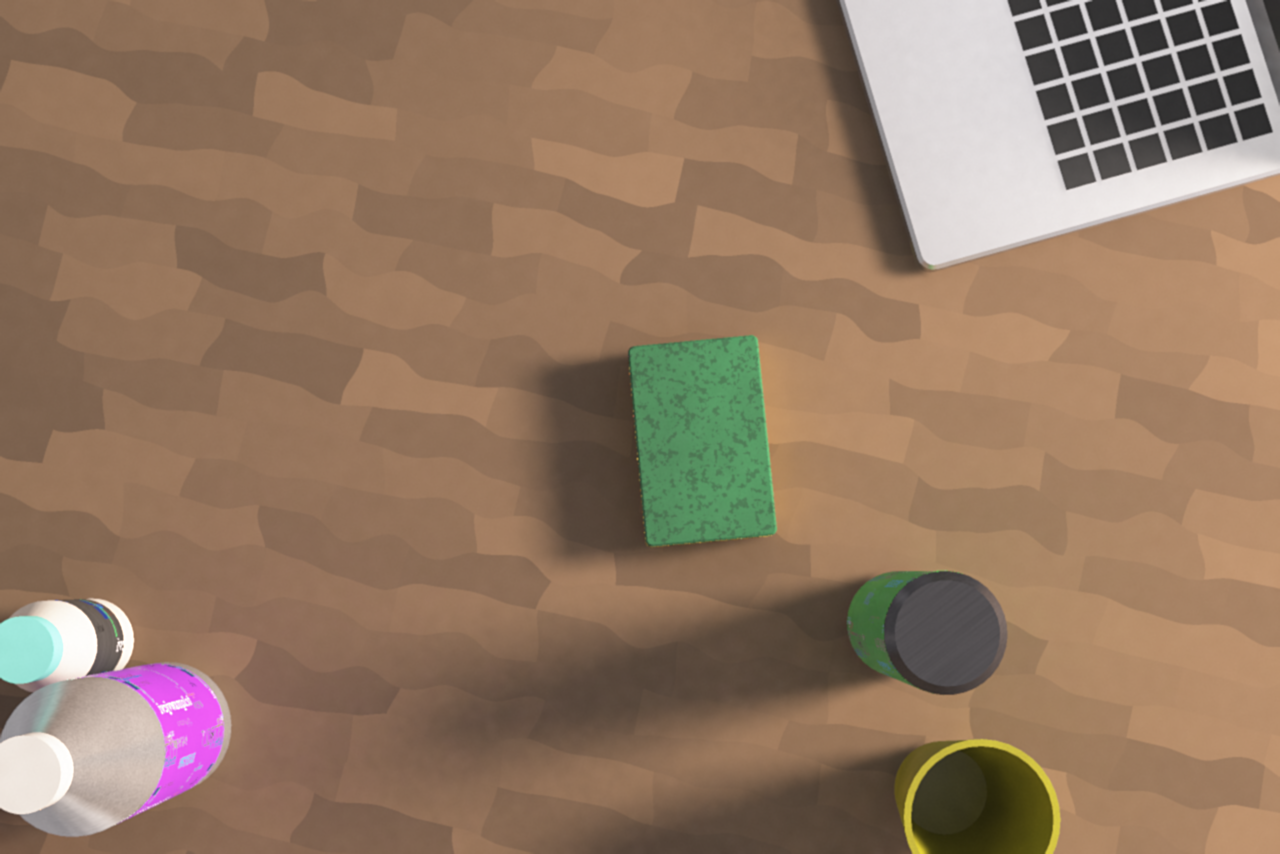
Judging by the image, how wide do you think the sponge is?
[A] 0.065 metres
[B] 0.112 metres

A

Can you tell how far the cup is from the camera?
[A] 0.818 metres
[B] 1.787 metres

A

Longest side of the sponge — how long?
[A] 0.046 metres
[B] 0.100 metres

B

